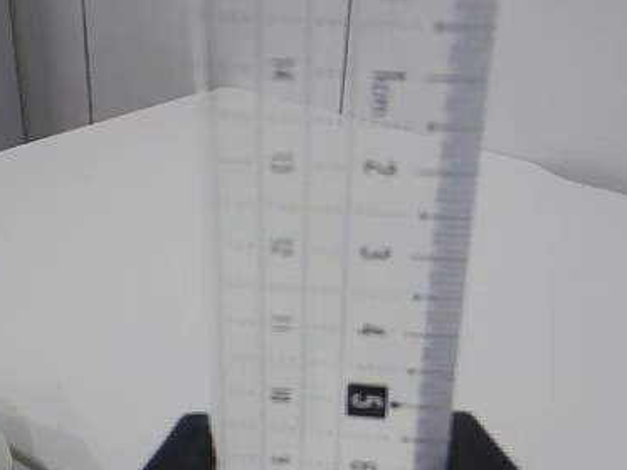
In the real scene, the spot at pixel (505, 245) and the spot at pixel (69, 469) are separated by 39.3cm, point to point.
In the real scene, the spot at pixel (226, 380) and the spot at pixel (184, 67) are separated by 101.5cm, point to point.
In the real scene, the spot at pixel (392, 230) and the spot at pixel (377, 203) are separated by 0.4cm, point to point.
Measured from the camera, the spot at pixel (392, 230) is 9.4cm away.
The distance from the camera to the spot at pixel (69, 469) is 40.2cm.
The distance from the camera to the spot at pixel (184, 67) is 108.0cm.
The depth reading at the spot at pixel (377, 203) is 9.4cm.
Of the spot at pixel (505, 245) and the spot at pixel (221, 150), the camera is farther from the spot at pixel (505, 245).
